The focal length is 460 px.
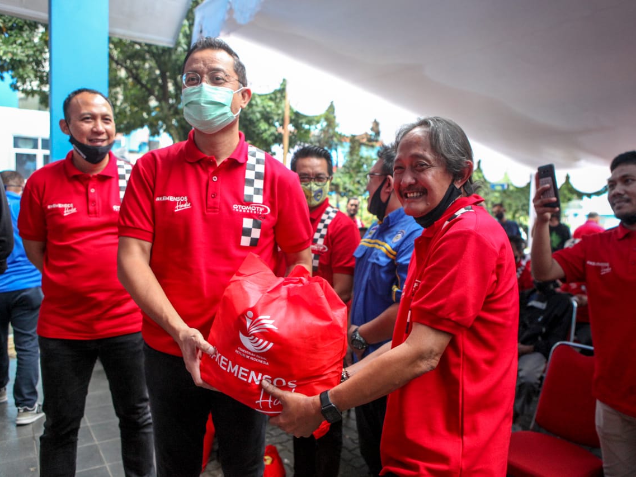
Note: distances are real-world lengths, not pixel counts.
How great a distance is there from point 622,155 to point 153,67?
37.7 feet

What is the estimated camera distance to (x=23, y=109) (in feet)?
17.8

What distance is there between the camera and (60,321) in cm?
235

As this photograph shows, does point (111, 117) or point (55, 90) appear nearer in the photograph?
point (111, 117)

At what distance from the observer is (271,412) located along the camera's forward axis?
1.42 metres

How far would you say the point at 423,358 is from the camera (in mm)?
1267

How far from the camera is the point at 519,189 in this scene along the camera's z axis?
2157 cm

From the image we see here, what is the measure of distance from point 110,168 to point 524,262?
14.3 feet

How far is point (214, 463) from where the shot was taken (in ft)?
10.7

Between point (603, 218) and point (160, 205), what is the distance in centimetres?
2996

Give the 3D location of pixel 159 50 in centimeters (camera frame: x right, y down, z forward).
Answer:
(-379, -450, 1113)

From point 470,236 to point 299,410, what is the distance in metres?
0.71

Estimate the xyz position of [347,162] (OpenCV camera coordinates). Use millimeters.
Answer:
(700, -1786, 10795)

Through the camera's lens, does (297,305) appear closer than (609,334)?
Yes

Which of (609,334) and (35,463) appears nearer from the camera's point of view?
(609,334)

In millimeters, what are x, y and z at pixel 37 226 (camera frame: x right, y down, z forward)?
(-1501, -63, 2515)

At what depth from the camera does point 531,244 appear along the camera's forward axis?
2.62m

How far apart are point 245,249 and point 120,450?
257 centimetres

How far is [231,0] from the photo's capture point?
148 inches

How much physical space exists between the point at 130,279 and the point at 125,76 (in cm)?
1199

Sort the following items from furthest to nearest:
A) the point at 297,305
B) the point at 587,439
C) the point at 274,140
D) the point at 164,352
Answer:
the point at 274,140, the point at 587,439, the point at 164,352, the point at 297,305

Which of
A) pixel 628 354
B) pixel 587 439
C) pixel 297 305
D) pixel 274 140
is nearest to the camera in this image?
pixel 297 305

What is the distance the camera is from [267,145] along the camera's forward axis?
39.1 ft
